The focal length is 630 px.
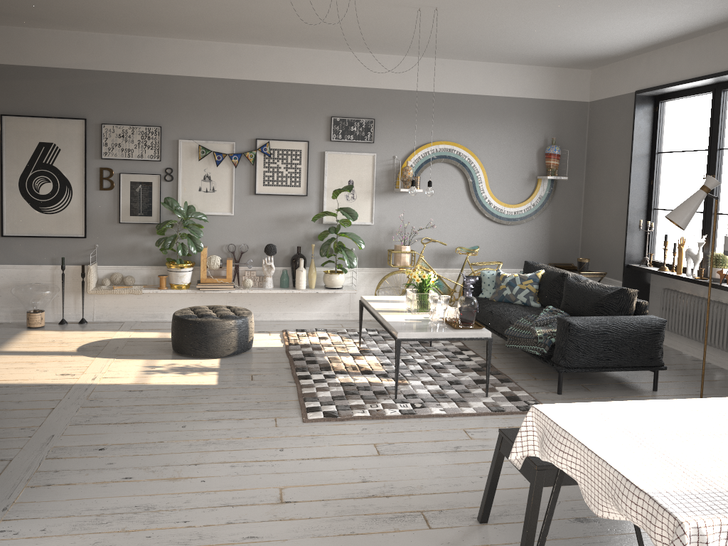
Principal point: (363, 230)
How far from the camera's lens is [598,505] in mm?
1866

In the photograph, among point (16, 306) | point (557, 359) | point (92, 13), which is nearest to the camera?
point (557, 359)

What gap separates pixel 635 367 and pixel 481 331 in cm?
131

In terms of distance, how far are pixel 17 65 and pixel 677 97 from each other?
6.63 metres

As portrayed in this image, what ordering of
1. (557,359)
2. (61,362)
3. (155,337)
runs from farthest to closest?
(155,337) > (61,362) > (557,359)

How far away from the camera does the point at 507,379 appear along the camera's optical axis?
16.7 feet

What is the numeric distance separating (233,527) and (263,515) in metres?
0.16

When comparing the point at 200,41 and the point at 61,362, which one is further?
the point at 200,41

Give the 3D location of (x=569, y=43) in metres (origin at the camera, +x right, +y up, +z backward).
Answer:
(2.01, 1.83, -6.16)

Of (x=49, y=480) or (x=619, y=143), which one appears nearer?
(x=49, y=480)

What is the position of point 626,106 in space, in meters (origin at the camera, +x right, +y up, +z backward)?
(2.84, 1.34, -6.80)

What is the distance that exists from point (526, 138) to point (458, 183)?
994mm

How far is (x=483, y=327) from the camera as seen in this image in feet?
15.4

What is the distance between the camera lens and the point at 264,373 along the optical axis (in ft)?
16.7

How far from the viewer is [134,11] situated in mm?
5530

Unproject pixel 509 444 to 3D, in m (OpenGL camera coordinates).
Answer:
(0.65, -0.96, -2.80)

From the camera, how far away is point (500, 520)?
298 centimetres

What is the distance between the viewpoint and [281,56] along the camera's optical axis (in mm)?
6819

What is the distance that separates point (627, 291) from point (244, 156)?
4.03 m

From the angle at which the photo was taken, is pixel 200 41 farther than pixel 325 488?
Yes

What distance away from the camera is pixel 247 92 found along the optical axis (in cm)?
678

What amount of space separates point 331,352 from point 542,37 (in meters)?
3.56

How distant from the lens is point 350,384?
190 inches
